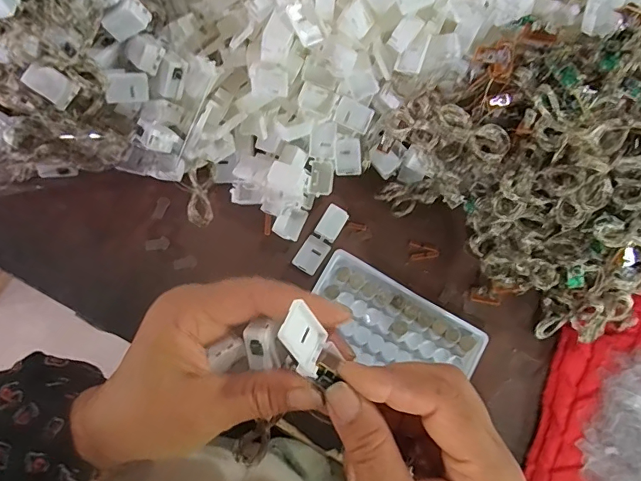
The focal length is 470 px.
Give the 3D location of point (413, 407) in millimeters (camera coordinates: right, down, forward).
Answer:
(39, 70, 196)

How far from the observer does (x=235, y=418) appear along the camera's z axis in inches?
8.36

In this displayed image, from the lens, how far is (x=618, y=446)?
0.33 m

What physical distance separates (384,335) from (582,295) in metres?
0.14

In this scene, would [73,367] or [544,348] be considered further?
[544,348]

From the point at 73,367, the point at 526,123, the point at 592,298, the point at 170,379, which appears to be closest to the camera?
the point at 170,379

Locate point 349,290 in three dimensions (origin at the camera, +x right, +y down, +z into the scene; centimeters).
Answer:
(2.2, 3.8, 35.3)

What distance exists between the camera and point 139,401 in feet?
0.71

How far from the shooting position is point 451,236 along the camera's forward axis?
14.55 inches

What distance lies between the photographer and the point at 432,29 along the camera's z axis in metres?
0.31

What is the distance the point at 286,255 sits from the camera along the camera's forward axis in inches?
14.12

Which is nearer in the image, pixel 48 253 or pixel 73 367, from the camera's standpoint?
pixel 73 367

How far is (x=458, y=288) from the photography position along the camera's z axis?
360 millimetres

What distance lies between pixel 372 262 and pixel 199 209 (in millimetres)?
136

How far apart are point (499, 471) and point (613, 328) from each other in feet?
0.71

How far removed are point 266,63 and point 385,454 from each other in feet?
0.80

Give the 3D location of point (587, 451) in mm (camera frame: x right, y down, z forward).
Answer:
(190, 151, 332)

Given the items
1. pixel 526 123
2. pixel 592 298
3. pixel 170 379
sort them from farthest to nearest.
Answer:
pixel 592 298 → pixel 526 123 → pixel 170 379

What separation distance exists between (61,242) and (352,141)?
0.763 feet

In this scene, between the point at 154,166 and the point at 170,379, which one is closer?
the point at 170,379

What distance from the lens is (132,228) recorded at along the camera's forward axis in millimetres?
357

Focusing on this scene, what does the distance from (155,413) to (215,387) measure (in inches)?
1.19

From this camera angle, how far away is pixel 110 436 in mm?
219
